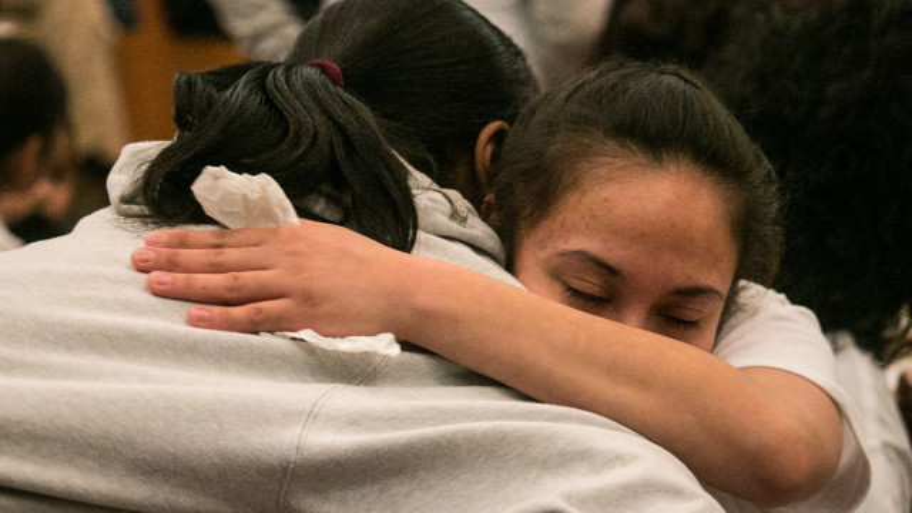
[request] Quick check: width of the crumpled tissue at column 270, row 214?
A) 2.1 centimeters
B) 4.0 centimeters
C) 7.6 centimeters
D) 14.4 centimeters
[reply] C) 7.6 centimeters
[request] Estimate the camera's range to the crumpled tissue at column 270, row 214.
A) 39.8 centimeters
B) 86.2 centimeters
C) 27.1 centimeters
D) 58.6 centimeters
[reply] B) 86.2 centimeters
